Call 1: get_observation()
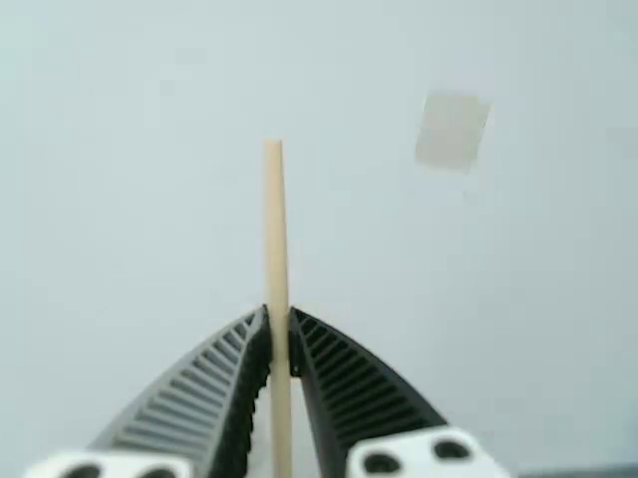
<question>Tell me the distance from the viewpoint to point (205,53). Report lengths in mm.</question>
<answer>322 mm</answer>
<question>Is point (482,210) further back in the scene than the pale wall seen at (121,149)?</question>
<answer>Yes</answer>
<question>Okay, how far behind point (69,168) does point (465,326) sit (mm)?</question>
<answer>102 mm</answer>
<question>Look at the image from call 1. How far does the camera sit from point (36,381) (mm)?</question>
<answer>400 mm</answer>
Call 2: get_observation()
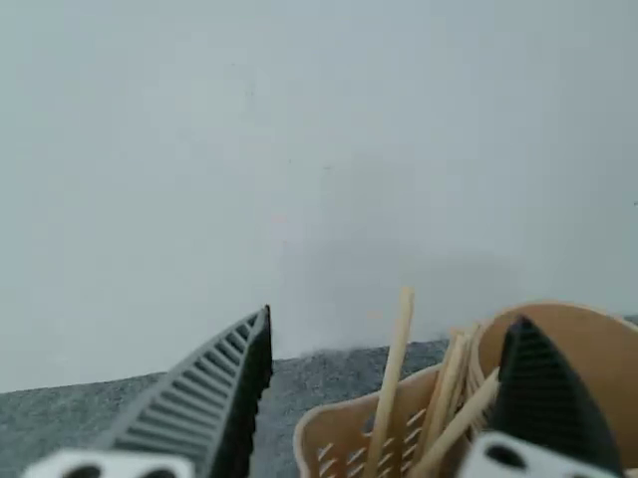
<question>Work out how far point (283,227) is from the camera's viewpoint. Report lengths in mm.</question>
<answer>336 mm</answer>
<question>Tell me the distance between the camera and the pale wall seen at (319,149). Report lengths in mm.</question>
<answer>294 mm</answer>
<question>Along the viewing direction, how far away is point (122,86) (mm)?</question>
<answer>256 mm</answer>
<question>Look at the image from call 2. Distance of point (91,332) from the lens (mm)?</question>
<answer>383 mm</answer>
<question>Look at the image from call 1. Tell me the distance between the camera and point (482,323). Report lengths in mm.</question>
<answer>441 mm</answer>
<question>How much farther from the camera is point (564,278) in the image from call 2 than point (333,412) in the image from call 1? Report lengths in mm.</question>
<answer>305 mm</answer>
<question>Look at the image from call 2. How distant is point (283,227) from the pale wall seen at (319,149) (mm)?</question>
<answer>70 mm</answer>
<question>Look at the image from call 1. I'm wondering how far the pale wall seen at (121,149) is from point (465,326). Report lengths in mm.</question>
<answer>343 mm</answer>
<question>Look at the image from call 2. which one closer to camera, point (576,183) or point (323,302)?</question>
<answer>Point (576,183)</answer>
